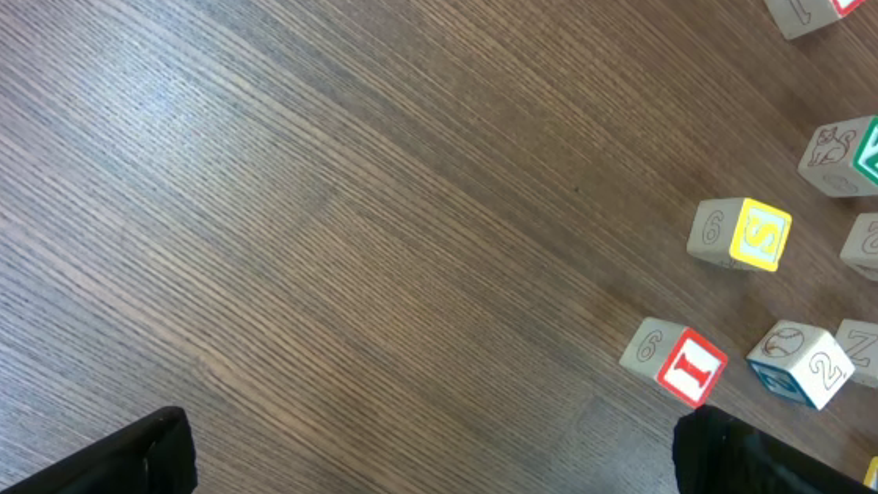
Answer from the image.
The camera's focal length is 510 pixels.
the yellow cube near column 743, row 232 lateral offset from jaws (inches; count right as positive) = +6
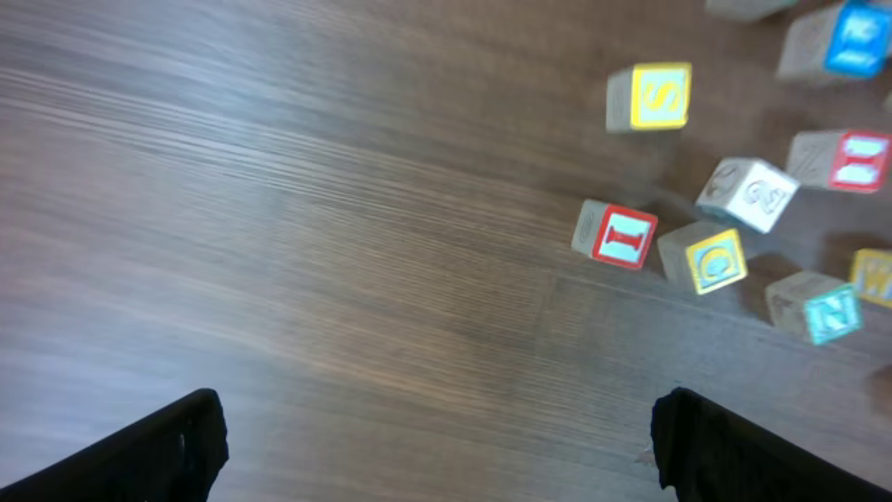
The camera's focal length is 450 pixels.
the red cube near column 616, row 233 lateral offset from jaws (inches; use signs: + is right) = +4
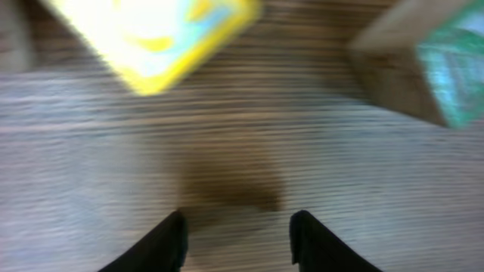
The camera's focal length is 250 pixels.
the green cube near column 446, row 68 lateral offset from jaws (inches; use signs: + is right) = +2
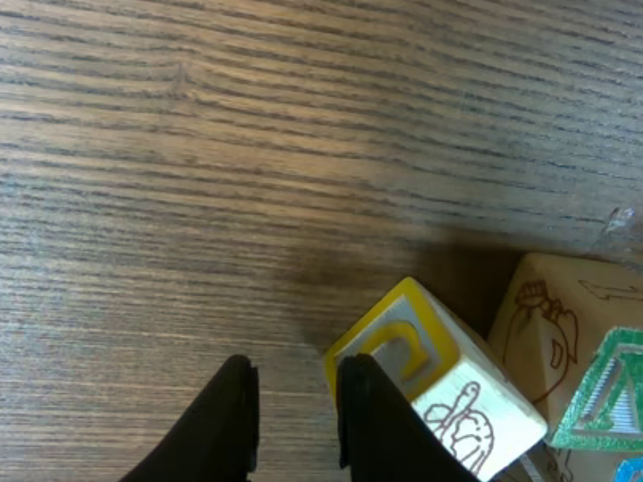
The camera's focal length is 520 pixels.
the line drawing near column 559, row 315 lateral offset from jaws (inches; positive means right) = +2
